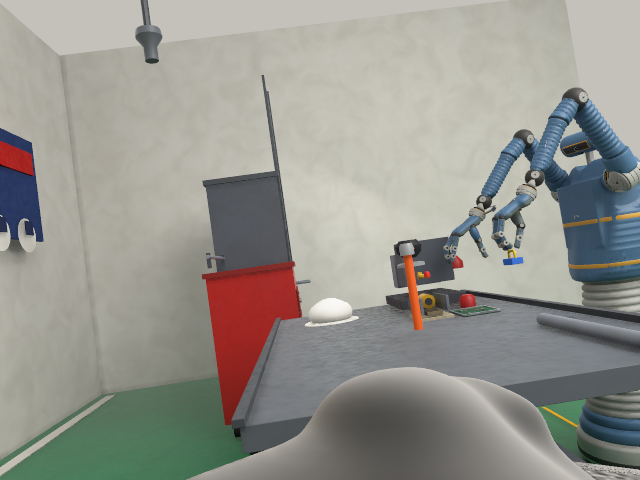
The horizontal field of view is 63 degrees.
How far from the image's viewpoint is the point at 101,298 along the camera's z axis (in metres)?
6.562

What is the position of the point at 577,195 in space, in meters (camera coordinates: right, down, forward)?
(1.335, -0.231, 2.732)

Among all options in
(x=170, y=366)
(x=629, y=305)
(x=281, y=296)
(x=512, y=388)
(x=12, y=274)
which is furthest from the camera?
(x=170, y=366)

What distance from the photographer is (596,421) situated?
2.653m

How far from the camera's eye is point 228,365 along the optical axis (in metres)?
3.952

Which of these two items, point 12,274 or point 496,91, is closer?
point 12,274

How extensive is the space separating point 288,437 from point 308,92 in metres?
6.096

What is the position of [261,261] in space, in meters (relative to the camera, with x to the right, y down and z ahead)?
(-0.555, 0.204, 4.997)

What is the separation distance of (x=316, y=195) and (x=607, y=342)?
539.9 cm

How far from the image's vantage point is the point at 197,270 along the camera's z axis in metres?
6.627

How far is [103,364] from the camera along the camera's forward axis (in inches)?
256.79

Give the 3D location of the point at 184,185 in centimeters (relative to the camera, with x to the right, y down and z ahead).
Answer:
(-171.6, -69.0, 667.4)

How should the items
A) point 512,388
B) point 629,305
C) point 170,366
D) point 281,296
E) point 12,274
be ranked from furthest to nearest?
point 170,366, point 12,274, point 281,296, point 629,305, point 512,388

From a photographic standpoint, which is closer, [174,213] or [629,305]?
[629,305]

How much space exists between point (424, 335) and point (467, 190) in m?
5.109

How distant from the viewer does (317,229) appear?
6.714 metres

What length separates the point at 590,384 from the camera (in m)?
1.204

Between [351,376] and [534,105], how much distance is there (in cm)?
642.0

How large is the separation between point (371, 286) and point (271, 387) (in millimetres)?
5250

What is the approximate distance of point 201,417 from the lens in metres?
4.729

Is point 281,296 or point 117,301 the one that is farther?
point 117,301

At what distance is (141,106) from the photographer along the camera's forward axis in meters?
6.703

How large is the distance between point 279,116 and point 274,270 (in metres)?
3.314
